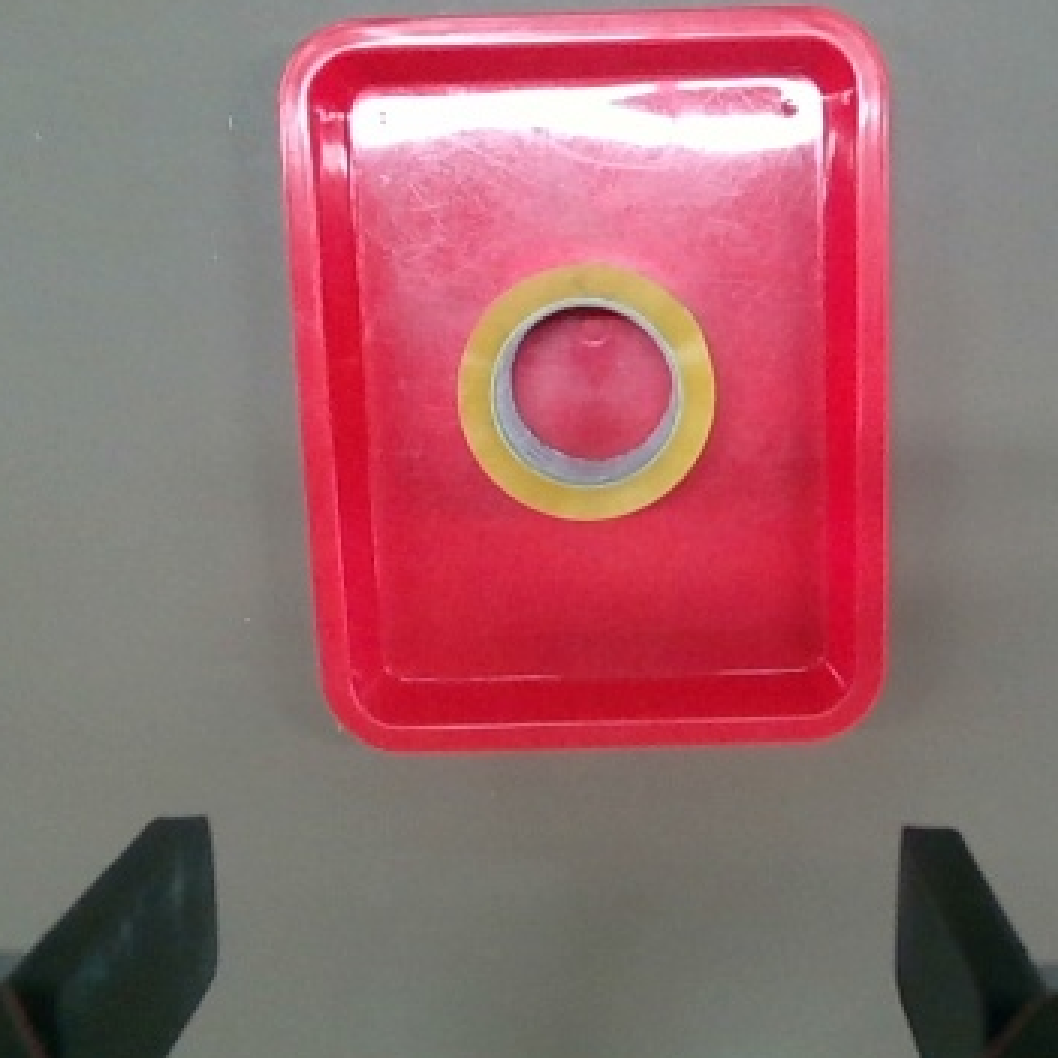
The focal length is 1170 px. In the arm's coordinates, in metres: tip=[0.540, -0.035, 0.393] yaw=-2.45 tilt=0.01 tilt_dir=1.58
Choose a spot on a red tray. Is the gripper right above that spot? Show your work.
Red tray: pixel (592, 236)
Going straight down, the gripper lands at: (619, 454)
Offset right in the image ≈ -0.012 m
Offset up in the image ≈ 0.100 m
Image right, in the arm's axes = (cos(yaw), sin(yaw)) = (cos(-2.45), sin(-2.45)) = (-0.770, -0.638)
Image up, in the arm's axes = (-sin(yaw), cos(yaw)) = (0.638, -0.770)
Move = offset right × image right + offset up × image up = -0.012 × (-0.770, -0.638) + 0.100 × (0.638, -0.770) = (0.073, -0.069) m
New position = tip + move = (0.540, -0.035) + (0.073, -0.069) = (0.613, -0.104) m
Length of the move = √(0.073² + (-0.069)²) = 0.100 m
Lined up (within 0.02 m)? 0.100 ≥ 0.02, so no
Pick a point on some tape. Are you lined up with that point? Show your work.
Tape: pixel (571, 486)
Going straight down, the gripper lands at: (619, 454)
Offset right in the image ≈ -0.020 m
Offset up in the image ≈ -0.009 m
Image right, in the arm's axes = (cos(yaw), sin(yaw)) = (cos(-2.45), sin(-2.45)) = (-0.770, -0.638)
Image up, in the arm's axes = (-sin(yaw), cos(yaw)) = (0.638, -0.770)
Move = offset right × image right + offset up × image up = -0.020 × (-0.770, -0.638) + (-0.009) × (0.638, -0.770) = (0.010, 0.020) m
New position = tip + move = (0.540, -0.035) + (0.010, 0.020) = (0.550, -0.015) m
Length of the move = √(0.010² + 0.020²) = 0.022 m
Lined up (within 0.02 m)? 0.022 ≥ 0.02, so no
